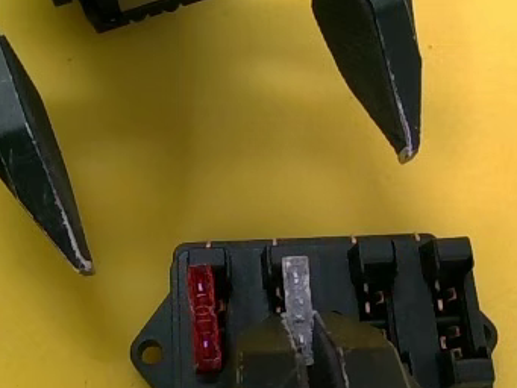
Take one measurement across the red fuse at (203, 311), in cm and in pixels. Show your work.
Real span ≈ 2.2 cm
Opposite edges: (199, 265), (209, 372)
Apparent span = √((209 - 199)² + (372 - 265)²) = 107 px
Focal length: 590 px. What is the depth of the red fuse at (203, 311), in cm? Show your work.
Depth = focal length · real span / apparent span = 590 · 2.2 / 107 = 12.1 cm
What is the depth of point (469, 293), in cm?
12.3
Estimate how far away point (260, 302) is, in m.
0.13
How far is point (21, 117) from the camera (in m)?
0.12
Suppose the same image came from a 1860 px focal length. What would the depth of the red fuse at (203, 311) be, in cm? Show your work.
Depth = focal length · real span / apparent span = 1860 · 2.2 / 107 = 38.2 cm
